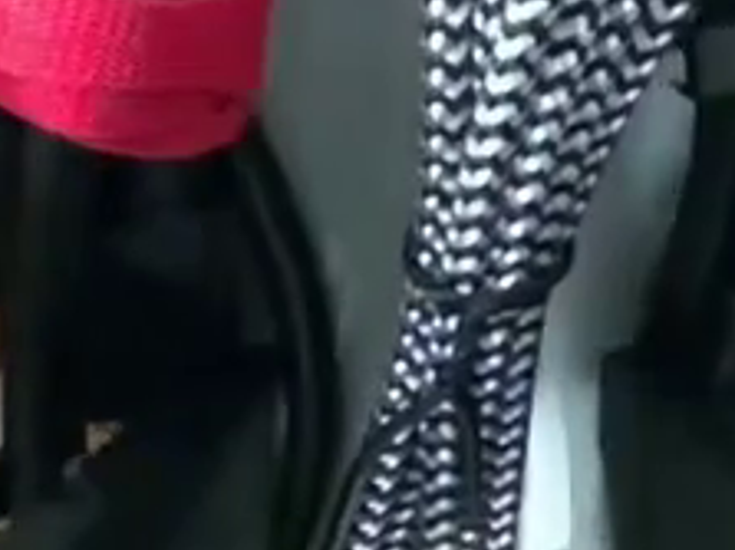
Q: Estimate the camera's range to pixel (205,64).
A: About 0.086 meters.
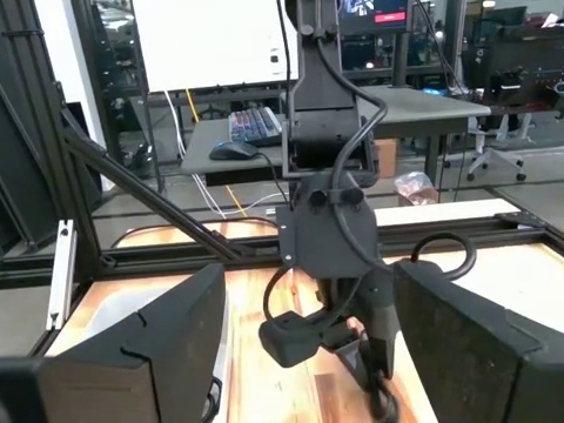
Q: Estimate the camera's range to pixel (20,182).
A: About 2.281 meters.
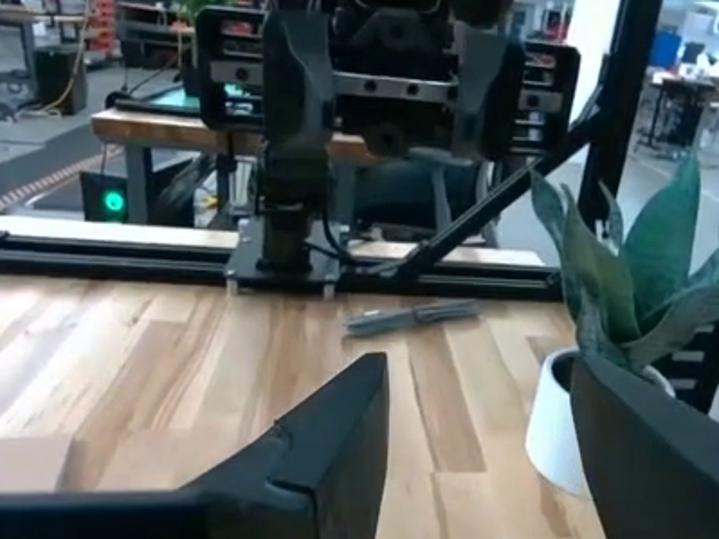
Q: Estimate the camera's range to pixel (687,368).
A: About 0.714 meters.
